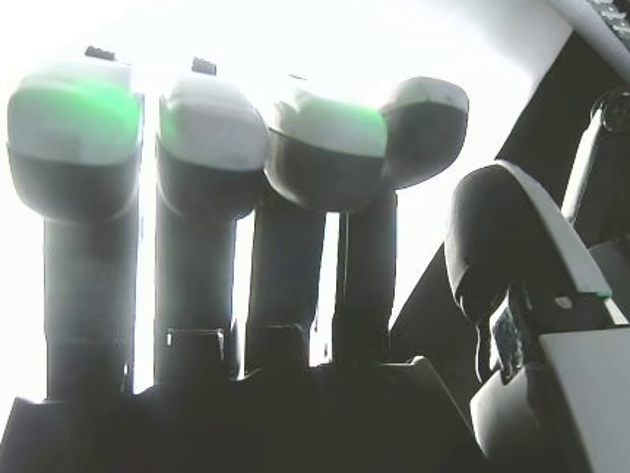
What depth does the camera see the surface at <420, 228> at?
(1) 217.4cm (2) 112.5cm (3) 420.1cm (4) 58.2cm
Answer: (4) 58.2cm
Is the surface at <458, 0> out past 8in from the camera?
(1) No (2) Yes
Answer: (2) Yes
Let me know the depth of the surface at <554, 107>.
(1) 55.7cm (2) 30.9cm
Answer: (1) 55.7cm
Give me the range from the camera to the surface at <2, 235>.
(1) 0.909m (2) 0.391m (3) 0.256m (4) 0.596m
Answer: (2) 0.391m
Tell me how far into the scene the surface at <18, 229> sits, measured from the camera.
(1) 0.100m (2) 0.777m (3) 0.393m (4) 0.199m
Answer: (3) 0.393m
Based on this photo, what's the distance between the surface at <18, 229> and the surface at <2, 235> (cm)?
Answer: 1.3cm
